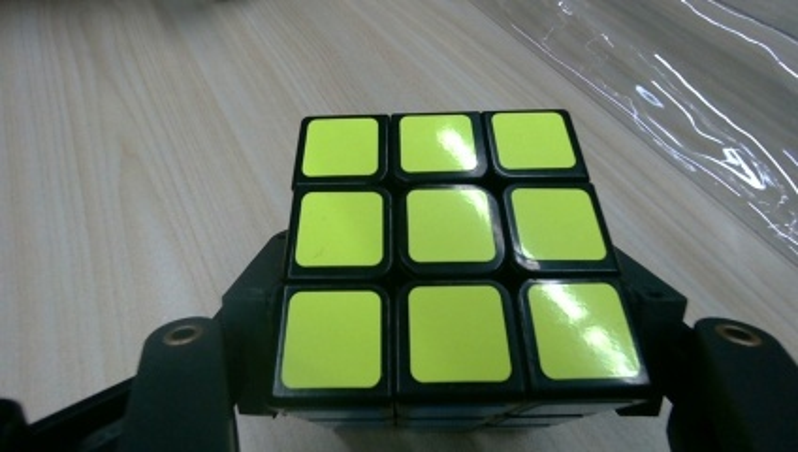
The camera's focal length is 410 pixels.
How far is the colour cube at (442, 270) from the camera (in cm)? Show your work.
Physical size ≈ 5.2 cm
Edges: (285, 275), (618, 266)
Size in the image = √((618 - 285)² + (275 - 266)²) = 333 px
Distance = focal length × physical size / size in the image = 410 × 5.2 / 333 = 6.4 cm
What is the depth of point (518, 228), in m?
0.067
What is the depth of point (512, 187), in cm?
7.1
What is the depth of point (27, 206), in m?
0.144
